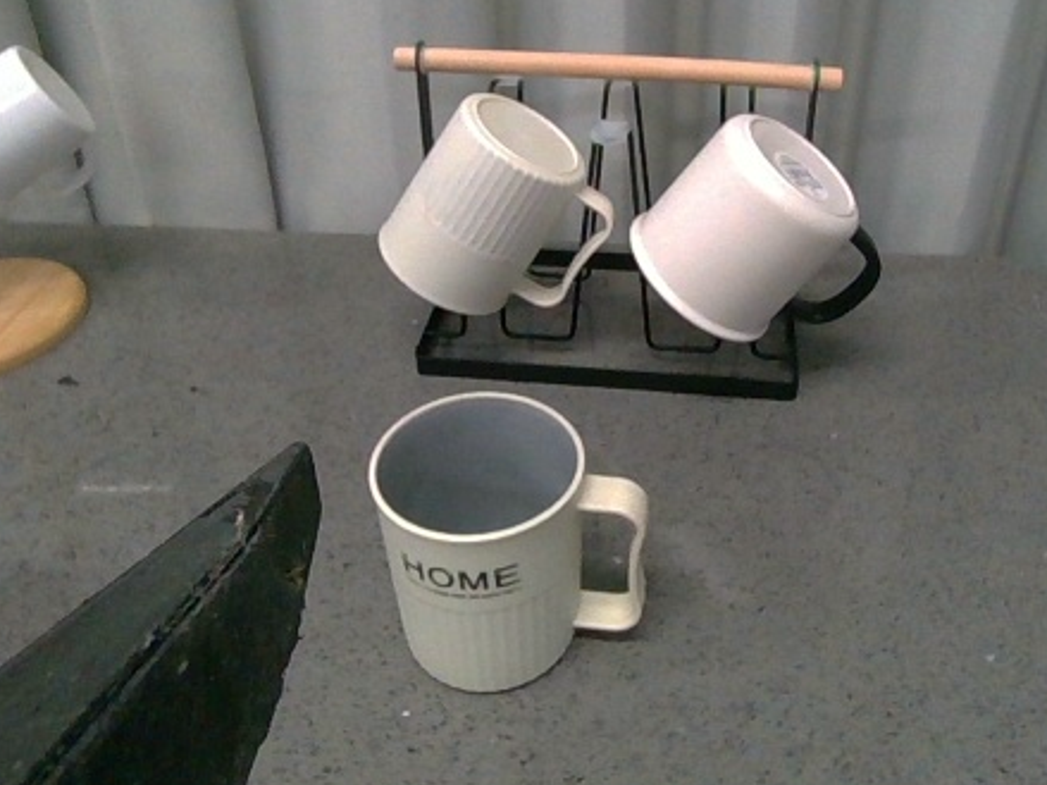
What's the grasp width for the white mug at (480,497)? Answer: Probably around 10.1 centimetres.
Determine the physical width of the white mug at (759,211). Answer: I'd put it at 11.4 centimetres.
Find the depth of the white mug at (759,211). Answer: The camera is 46.4 centimetres from the white mug at (759,211).
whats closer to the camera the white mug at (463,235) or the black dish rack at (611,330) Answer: The white mug, by the look of it.
